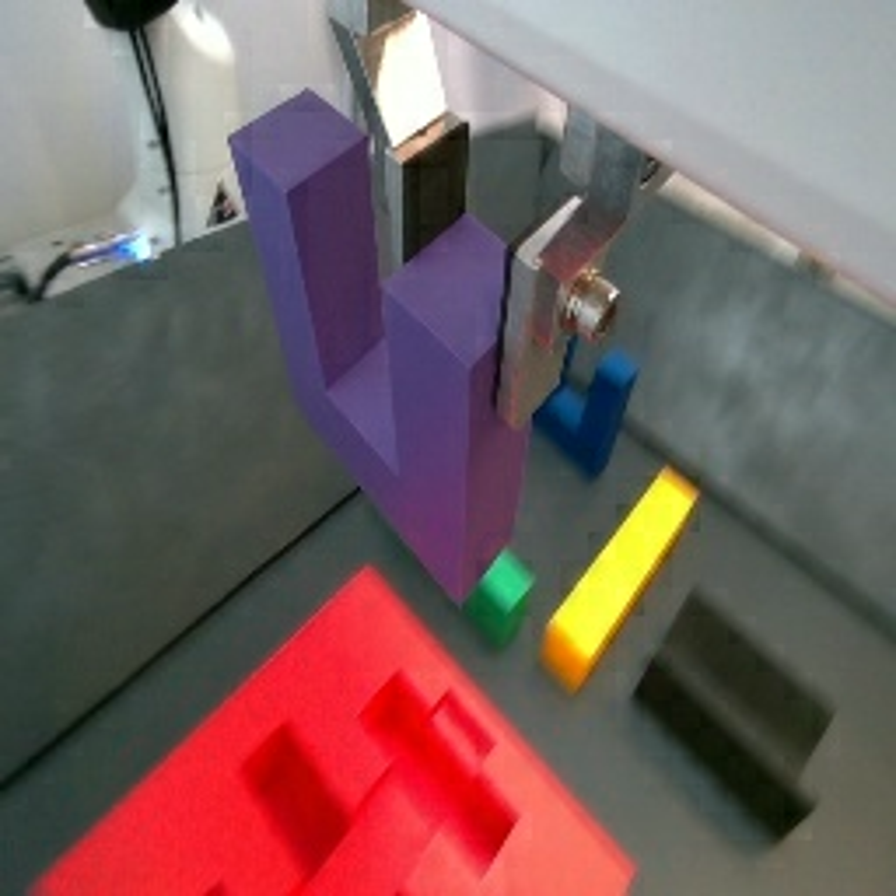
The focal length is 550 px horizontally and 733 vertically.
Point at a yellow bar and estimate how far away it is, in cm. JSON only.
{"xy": [582, 628], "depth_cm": 42.8}
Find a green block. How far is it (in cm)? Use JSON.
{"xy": [498, 603], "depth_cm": 42.7}
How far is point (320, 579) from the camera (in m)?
0.470
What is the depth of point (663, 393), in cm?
62.4
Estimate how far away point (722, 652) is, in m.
0.449
